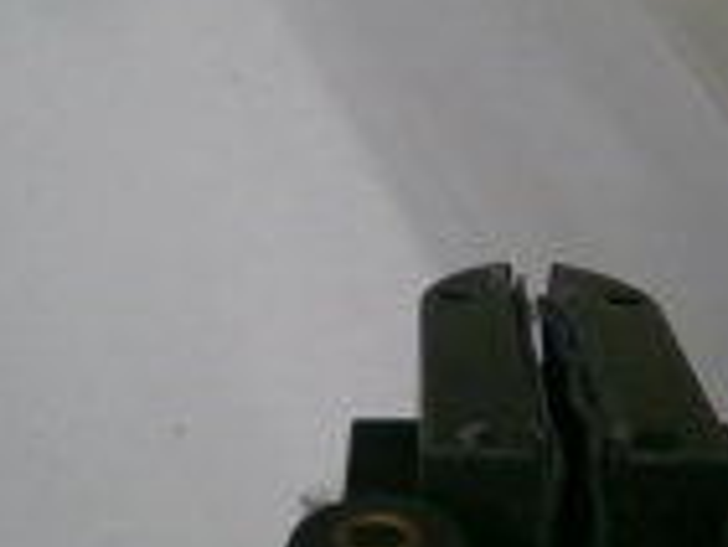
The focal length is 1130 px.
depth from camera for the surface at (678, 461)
7.3 cm
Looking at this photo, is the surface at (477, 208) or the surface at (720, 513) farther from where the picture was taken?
the surface at (477, 208)
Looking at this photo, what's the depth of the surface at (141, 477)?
20.3 cm
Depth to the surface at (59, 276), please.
22.1 cm
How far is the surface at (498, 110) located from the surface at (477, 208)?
2.1 cm
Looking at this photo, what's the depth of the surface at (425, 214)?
21.4 cm
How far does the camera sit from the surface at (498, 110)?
22.0 cm
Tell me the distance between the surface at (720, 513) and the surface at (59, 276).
17.0 cm
